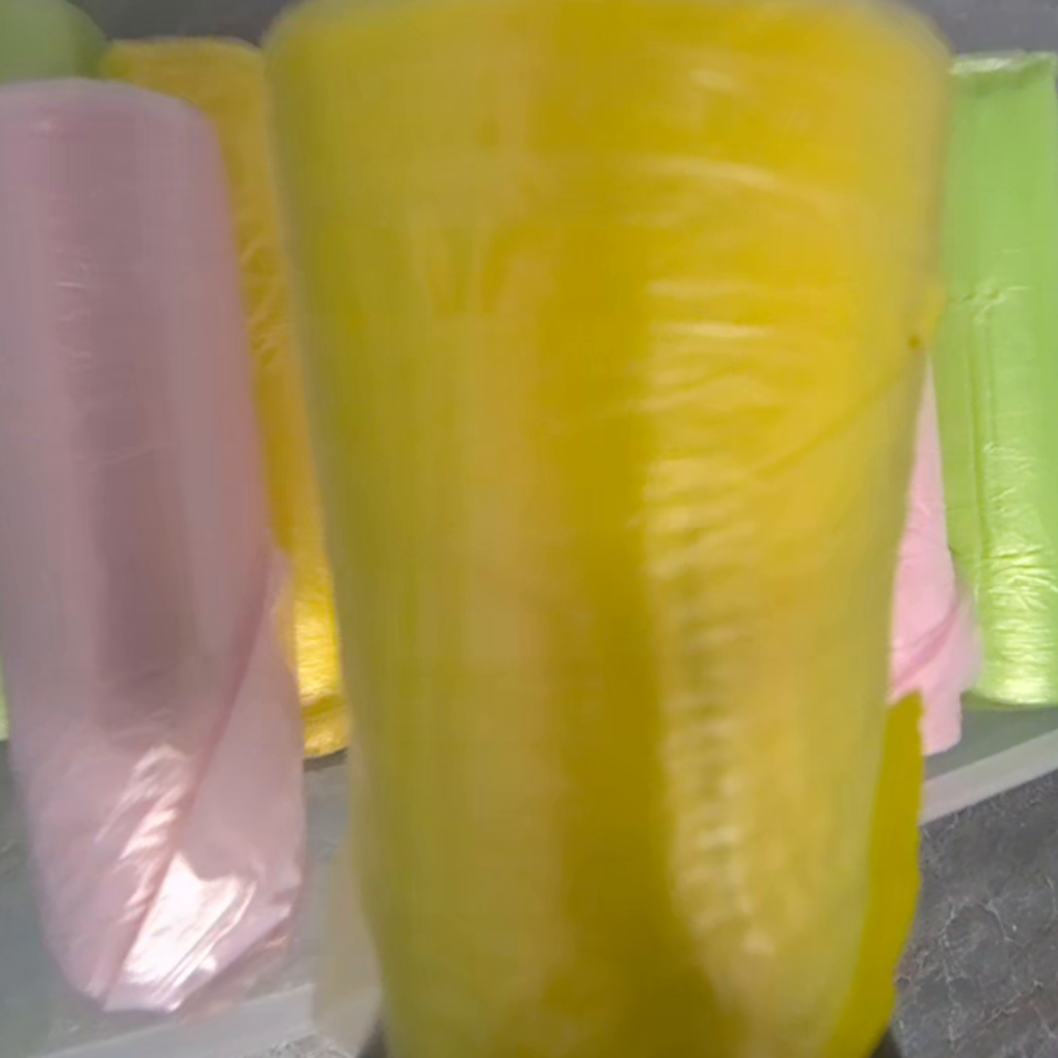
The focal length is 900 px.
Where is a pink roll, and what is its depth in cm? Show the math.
Location: (83, 198)
Endpoints: (56, 81), (195, 991)
Size in pixels = √((195 - 56)² + (991 - 81)²) = 921 px
Real size ≈ 13.4 cm
Depth = focal length × real size / size in pixels = 900 × 13.4 / 921 = 13.1 cm
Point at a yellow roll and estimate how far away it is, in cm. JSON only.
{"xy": [198, 70], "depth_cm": 18.2}
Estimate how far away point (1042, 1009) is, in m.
0.310
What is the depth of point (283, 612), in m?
0.157
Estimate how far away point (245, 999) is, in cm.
14.3
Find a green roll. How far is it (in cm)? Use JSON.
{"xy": [1009, 377], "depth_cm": 20.6}
